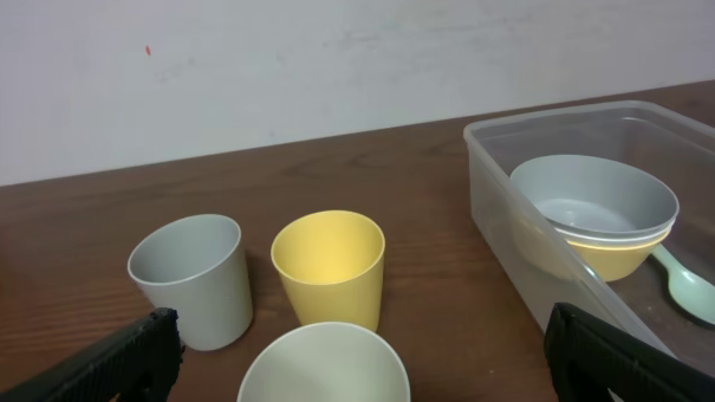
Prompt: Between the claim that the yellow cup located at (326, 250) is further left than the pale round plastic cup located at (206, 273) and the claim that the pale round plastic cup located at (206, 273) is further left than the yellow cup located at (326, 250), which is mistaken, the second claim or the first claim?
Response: the first claim

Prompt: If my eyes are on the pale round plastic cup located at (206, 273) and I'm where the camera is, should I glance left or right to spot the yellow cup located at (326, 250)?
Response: right

